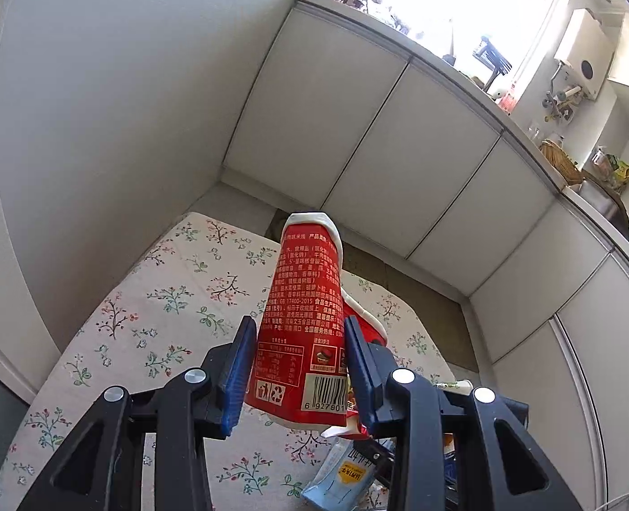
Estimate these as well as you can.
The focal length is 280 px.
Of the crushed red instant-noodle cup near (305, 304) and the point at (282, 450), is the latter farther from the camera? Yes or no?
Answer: Yes.
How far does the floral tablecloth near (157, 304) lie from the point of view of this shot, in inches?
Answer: 11.2 inches from the camera.
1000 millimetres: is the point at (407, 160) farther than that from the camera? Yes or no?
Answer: No.
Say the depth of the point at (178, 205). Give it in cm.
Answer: Maybe 73.5 centimetres.
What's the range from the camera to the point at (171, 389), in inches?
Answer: It's 2.6 inches away.
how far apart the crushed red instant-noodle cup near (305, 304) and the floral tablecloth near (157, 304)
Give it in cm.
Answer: Approximately 25.4 centimetres.
